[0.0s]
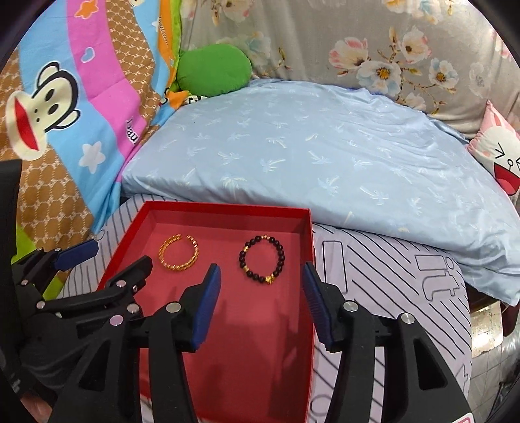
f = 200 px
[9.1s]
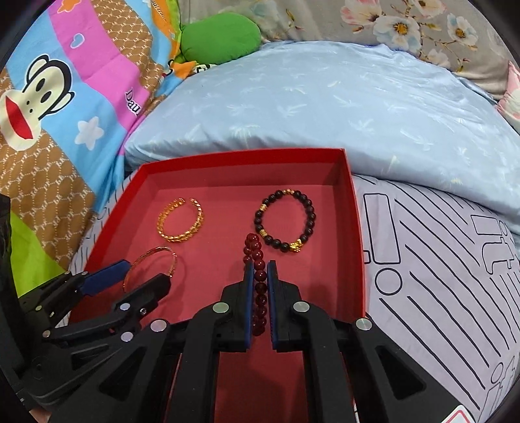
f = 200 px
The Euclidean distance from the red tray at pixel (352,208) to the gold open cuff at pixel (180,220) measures 17cm.
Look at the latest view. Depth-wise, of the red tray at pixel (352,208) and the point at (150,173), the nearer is the red tray at pixel (352,208).
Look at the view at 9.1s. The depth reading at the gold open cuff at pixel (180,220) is 21cm.
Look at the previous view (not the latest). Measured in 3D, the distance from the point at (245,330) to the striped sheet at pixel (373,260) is 19cm.
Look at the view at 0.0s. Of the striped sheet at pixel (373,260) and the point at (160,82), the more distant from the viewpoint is the point at (160,82).
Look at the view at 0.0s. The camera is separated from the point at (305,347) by 16cm.
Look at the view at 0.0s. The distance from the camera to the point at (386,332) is 6cm.
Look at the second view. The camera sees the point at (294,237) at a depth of 18cm.
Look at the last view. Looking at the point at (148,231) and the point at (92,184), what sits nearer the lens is the point at (148,231).
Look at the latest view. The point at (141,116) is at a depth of 35cm.
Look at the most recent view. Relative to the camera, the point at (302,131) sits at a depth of 22cm.
